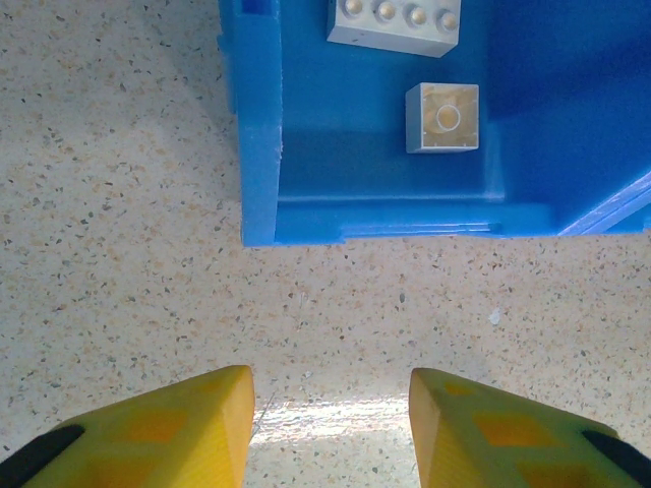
Question: Given pixel (478, 398) and pixel (172, 286), return the one farther from the camera. Reply in plain English.
Answer: Between pixel (478, 398) and pixel (172, 286), the more distant from the lens is pixel (172, 286).

Question: Give me the range from the camera to pixel (615, 292). Answer in cm. Reply in plain English.
Answer: Pixel (615, 292) sits 26.1 cm from the camera.

Question: Which lies at the greater depth: pixel (351, 318) or pixel (542, 69)? Reply in plain English.
Answer: Out of pixel (351, 318) and pixel (542, 69), the one further from the camera is pixel (351, 318).

